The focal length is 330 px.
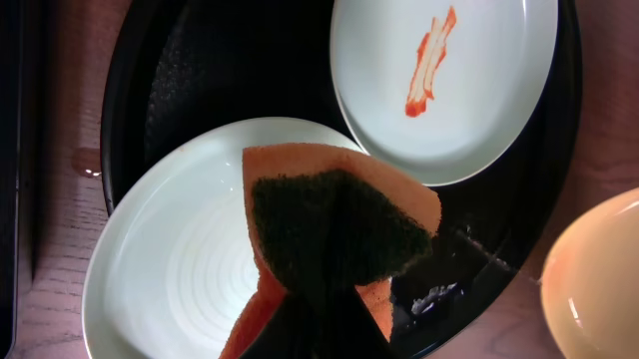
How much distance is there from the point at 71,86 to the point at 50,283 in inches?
4.18

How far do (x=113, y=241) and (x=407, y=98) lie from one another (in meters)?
0.194

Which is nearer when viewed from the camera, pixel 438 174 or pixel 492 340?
pixel 438 174

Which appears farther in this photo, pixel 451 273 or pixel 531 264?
pixel 531 264

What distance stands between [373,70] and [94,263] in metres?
0.184

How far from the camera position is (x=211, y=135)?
0.164 meters

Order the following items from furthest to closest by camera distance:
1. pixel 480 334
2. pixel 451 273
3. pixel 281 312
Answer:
1. pixel 480 334
2. pixel 451 273
3. pixel 281 312

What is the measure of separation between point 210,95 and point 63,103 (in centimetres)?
6.8

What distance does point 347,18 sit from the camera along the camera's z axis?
0.643 ft

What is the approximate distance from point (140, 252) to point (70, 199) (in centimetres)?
4.8

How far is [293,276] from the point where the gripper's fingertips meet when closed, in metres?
0.020

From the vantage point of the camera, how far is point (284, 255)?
80 mm

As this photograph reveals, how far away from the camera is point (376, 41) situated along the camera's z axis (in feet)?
0.668

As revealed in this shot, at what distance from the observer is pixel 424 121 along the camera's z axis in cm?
23.7

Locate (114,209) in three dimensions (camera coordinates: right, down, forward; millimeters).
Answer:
(-98, 14, 151)

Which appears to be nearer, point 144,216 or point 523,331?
point 144,216

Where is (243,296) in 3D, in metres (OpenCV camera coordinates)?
(-0.050, 0.073, 0.203)

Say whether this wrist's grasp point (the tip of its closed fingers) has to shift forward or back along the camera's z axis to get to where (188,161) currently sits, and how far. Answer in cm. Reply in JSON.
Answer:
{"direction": "forward", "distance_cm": 6.7}

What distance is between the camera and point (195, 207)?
175 mm

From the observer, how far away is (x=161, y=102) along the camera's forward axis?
0.549 feet

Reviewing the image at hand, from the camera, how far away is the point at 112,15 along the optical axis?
15.3 centimetres

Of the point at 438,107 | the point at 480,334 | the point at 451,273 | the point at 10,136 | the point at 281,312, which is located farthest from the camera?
the point at 480,334

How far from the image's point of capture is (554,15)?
0.810 ft

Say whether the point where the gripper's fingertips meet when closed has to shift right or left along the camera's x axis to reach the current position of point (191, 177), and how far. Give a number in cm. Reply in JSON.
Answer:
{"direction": "left", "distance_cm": 6.7}

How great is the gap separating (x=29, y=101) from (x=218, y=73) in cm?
8.6

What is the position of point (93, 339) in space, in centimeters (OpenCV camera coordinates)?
(-10.8, 7.5, 15.1)

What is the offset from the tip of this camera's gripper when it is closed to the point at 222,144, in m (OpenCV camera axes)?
(-0.051, -0.053, 0.073)
